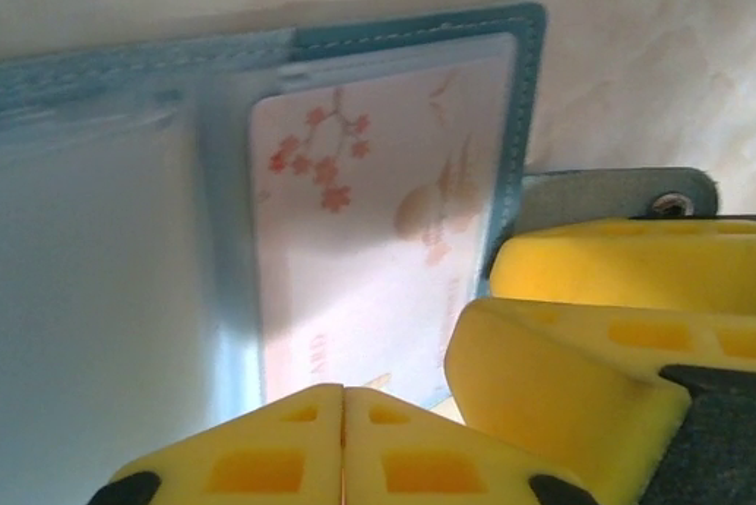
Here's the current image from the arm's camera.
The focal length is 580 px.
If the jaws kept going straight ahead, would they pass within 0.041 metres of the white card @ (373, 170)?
yep
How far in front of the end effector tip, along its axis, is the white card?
Something like 0.030 metres.
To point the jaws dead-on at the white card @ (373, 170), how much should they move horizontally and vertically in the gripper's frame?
It's 0.005 metres to the right and 0.030 metres up in the gripper's frame.
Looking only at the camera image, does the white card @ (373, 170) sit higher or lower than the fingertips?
The white card @ (373, 170) is higher in the camera image.
